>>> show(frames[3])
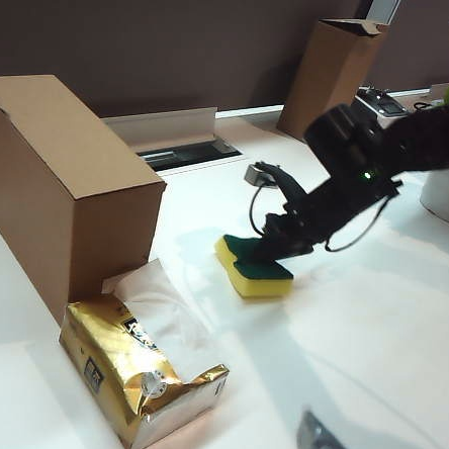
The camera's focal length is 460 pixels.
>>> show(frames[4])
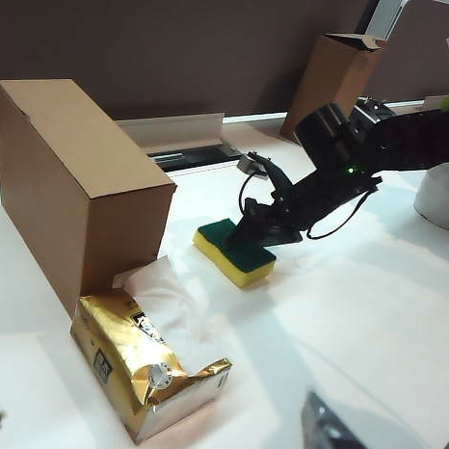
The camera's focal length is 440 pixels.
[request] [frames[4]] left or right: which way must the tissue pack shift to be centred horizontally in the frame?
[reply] Right.
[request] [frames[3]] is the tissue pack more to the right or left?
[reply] Left.
